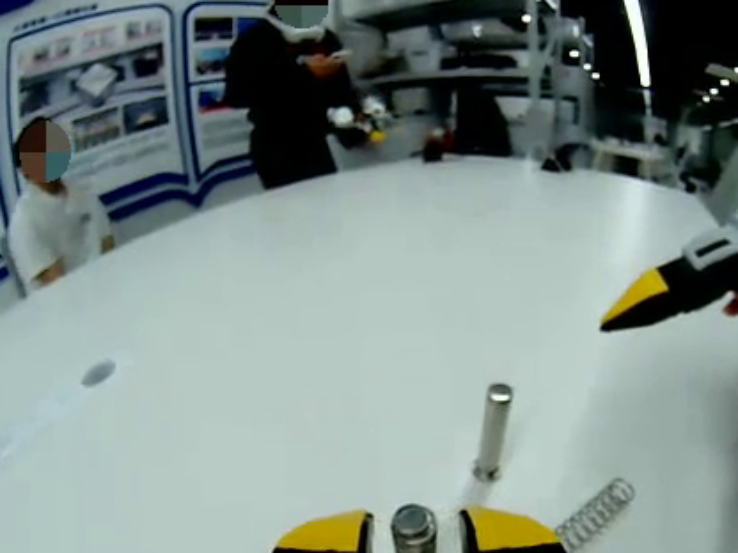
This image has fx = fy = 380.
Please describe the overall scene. A large white table fills most of the view, with a few small metal parts near the front and yellow-tipped black gripper fingers at the bottom edge and on the right. Two people are beyond the table, one in white at the left and one in dark clothing standing further back. Display panels and shelving are visible in the background.
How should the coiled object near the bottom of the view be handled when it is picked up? It should be gripped gently across its sides so that the coils are not crushed or bent.
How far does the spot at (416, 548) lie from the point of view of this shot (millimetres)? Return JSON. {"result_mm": 97}
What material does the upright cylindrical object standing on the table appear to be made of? Shiny, silver-coloured metal.
